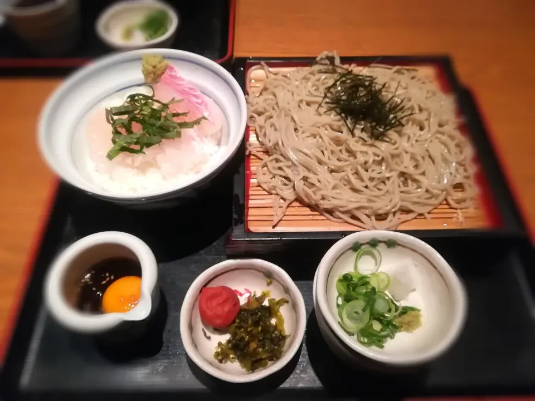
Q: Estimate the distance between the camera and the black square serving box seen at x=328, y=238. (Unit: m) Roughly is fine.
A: 0.37
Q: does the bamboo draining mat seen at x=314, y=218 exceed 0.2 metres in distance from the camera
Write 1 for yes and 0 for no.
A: 1
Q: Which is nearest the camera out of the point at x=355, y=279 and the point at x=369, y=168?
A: point at x=355, y=279
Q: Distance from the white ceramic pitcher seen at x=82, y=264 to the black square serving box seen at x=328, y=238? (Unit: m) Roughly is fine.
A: 0.17
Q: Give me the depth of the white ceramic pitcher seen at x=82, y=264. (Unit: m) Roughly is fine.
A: 0.35
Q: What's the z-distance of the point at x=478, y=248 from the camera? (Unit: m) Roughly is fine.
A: 0.39
